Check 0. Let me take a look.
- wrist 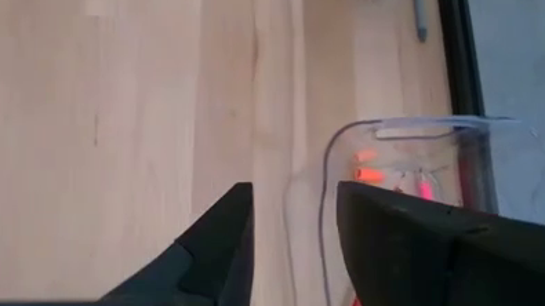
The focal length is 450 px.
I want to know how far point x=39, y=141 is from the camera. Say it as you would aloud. Thirty-two centimetres.
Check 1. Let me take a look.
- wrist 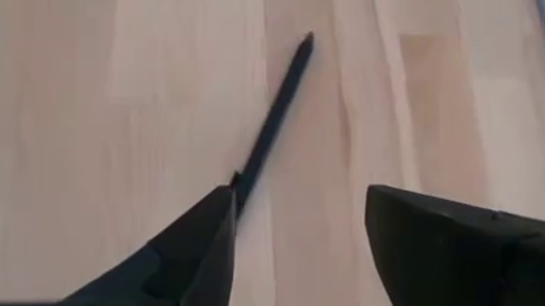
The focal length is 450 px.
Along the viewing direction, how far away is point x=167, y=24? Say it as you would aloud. Twenty-eight centimetres.
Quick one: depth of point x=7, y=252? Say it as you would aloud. Twenty-three centimetres.
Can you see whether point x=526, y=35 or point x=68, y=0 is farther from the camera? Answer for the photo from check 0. Point x=526, y=35.
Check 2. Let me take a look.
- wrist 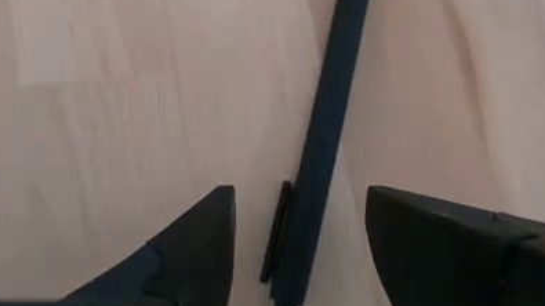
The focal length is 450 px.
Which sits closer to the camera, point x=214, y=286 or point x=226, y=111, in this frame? Point x=214, y=286.
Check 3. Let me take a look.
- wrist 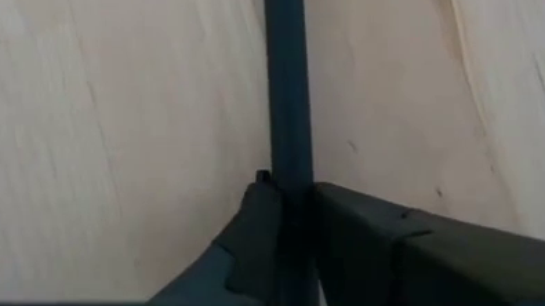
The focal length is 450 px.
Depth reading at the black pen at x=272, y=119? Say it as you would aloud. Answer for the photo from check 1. Twenty-seven centimetres.
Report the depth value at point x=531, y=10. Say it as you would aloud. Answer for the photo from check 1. Thirty-five centimetres.
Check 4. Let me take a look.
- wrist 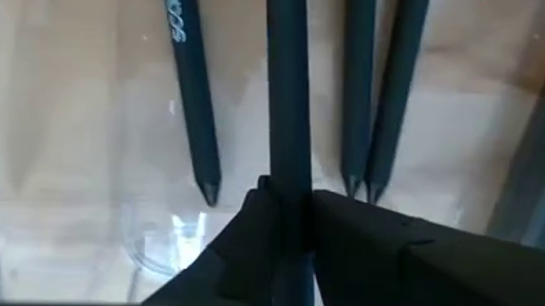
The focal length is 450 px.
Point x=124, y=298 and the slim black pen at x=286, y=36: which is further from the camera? Point x=124, y=298.
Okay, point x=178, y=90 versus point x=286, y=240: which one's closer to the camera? Point x=286, y=240.
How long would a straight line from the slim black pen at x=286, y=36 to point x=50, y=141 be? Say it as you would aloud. Ten centimetres.
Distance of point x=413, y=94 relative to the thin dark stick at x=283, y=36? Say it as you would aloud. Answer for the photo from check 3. Three centimetres.
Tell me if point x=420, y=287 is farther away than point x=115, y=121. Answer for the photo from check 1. No.
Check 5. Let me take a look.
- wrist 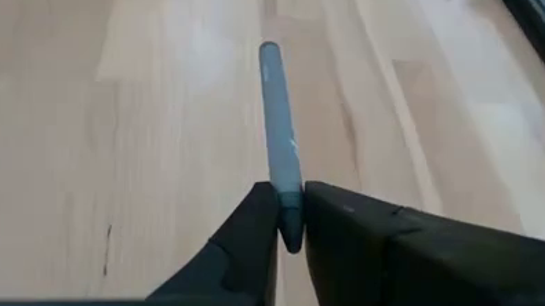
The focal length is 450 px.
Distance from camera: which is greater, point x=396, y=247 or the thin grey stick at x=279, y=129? The thin grey stick at x=279, y=129.
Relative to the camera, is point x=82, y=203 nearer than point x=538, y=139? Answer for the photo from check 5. Yes.
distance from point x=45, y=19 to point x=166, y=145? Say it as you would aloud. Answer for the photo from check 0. Fourteen centimetres.
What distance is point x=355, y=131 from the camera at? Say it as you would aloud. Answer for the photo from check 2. Fifteen centimetres.
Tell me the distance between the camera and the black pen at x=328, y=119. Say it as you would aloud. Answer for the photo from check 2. Fourteen centimetres.
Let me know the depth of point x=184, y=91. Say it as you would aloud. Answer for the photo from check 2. Fourteen centimetres.
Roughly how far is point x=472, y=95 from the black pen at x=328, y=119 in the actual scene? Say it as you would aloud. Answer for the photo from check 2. Five centimetres.
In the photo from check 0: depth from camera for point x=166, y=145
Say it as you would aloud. Thirty-five centimetres.
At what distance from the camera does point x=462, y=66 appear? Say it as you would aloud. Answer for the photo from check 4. Seventeen centimetres.
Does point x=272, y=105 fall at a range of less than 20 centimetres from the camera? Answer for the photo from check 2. Yes.
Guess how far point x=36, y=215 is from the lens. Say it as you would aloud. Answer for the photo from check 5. Eighteen centimetres.
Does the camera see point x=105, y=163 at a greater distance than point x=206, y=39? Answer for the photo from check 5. No.
